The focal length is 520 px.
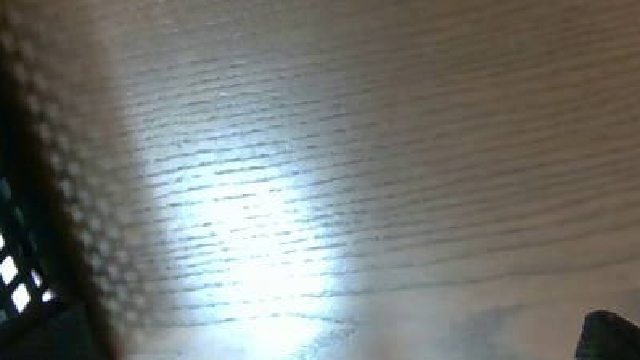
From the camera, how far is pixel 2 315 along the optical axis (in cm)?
18.6

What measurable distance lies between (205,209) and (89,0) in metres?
0.09

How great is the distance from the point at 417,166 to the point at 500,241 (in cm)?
5.2

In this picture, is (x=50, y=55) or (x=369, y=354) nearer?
(x=50, y=55)

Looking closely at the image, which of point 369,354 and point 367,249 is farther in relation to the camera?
point 369,354

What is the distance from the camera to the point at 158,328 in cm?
25.0

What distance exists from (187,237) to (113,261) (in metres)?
0.04

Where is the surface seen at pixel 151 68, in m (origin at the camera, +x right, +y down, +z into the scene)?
(-0.064, -0.042, 0.197)

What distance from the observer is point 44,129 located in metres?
0.21

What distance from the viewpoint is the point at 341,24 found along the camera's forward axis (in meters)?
0.19

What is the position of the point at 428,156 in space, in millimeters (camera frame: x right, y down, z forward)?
(44, -9, 209)

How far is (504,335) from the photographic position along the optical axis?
0.25 metres

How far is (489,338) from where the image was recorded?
0.25 metres

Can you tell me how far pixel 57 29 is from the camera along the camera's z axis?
0.628 ft

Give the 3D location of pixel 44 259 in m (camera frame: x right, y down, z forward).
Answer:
(-0.113, 0.032, 0.216)

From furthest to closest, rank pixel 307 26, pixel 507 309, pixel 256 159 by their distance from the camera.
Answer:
pixel 507 309 → pixel 256 159 → pixel 307 26

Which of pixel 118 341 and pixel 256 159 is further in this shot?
pixel 118 341

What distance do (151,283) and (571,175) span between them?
18.7 cm

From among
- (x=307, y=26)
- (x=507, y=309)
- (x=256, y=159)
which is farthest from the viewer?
(x=507, y=309)

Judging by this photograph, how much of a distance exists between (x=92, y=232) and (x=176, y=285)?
43mm

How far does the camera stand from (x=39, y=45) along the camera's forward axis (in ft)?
0.64

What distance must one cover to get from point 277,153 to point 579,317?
15.9 centimetres

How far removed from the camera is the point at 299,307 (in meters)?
0.24
